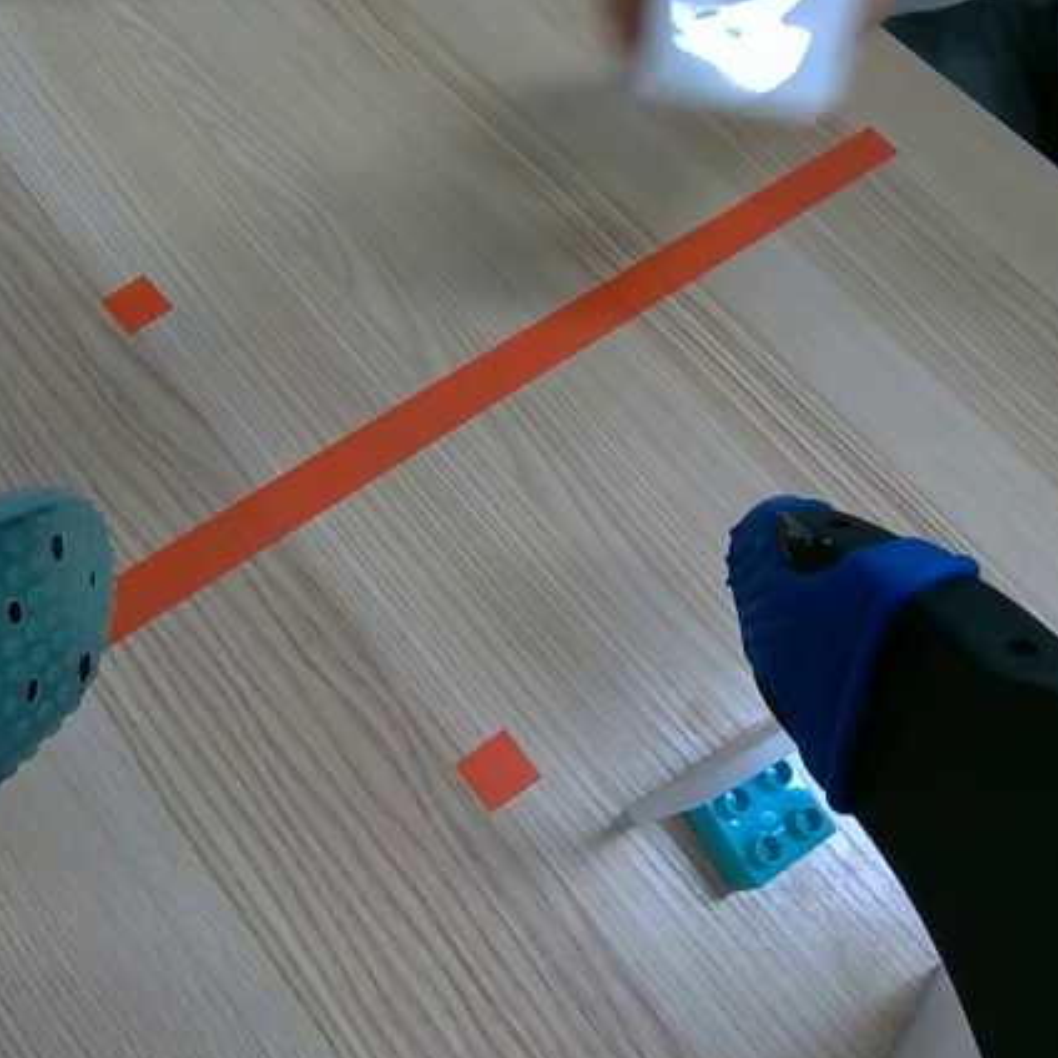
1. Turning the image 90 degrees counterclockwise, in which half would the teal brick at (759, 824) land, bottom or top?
top
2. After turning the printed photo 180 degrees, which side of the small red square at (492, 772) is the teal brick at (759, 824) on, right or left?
left
